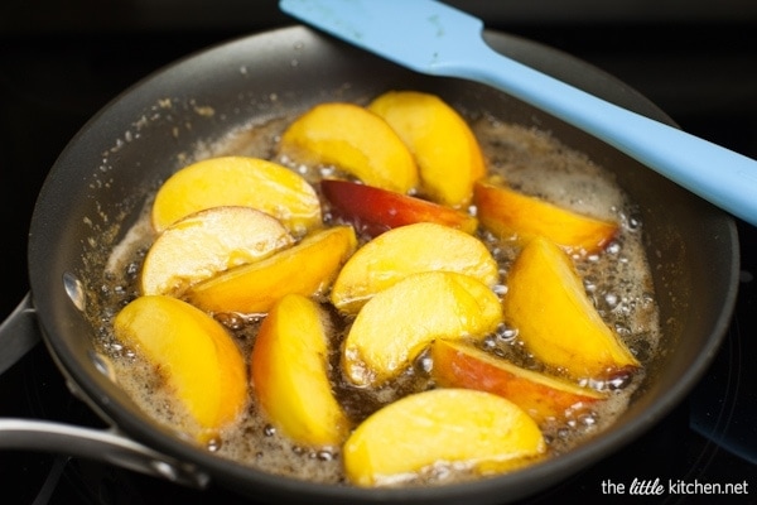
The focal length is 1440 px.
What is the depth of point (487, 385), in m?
0.481
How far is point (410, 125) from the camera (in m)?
0.607
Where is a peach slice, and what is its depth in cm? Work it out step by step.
Pixel: (442, 437)
Edges: (343, 450), (538, 427)
Size in the image = √((538 − 343)² + (450 − 427)²) = 196 px
Actual size ≈ 6.2 cm
Distance = focal length × actual size ÷ size in the image = 1440 × 6.2 ÷ 196 = 45.6 cm
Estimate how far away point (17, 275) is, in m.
0.578
